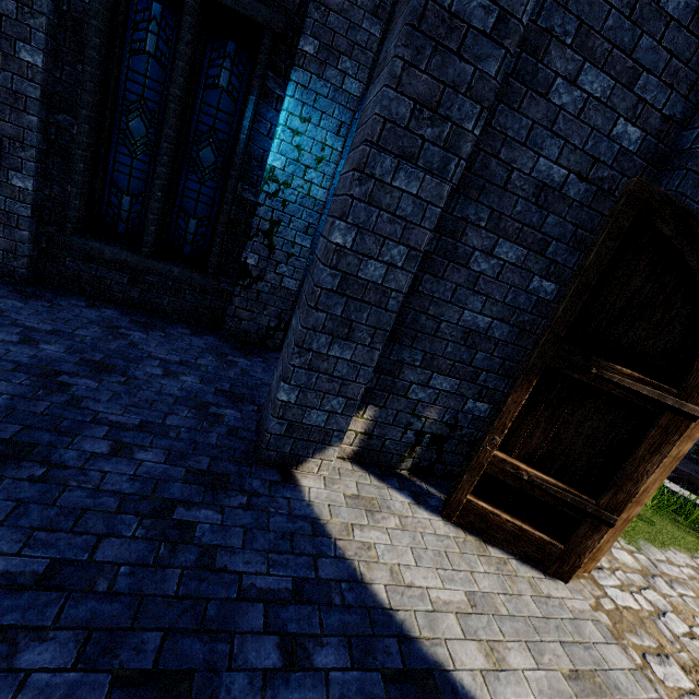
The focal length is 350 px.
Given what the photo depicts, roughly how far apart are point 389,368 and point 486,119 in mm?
2388

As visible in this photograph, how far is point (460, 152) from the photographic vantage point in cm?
274

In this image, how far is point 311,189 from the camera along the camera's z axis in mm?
5375

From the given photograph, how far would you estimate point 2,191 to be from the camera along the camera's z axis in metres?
4.70

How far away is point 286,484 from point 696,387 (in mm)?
3600

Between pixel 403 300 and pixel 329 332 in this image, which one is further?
pixel 403 300

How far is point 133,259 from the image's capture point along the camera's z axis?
543 centimetres

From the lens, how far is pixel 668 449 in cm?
297

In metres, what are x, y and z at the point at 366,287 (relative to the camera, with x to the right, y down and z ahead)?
(0.15, -0.53, 3.01)

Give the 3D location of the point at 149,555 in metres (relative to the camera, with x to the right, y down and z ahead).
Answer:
(-1.34, 1.37, 2.33)

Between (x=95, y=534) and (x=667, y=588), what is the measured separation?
593 cm

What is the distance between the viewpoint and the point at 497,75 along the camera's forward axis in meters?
2.59

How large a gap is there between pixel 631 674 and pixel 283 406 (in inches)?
143

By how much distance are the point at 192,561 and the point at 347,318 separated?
2142 millimetres

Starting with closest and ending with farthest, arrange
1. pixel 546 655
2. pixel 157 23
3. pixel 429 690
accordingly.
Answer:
pixel 429 690, pixel 546 655, pixel 157 23

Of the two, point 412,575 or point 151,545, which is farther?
point 412,575

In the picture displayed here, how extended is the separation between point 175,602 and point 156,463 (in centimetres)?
123

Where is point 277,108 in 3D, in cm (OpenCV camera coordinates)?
(-105, -355, 515)

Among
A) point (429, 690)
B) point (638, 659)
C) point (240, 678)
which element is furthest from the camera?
point (638, 659)

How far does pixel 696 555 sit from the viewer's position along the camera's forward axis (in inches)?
202

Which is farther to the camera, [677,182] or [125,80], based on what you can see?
[125,80]

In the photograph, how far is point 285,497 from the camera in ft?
10.6

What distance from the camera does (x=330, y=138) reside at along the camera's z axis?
5160 millimetres
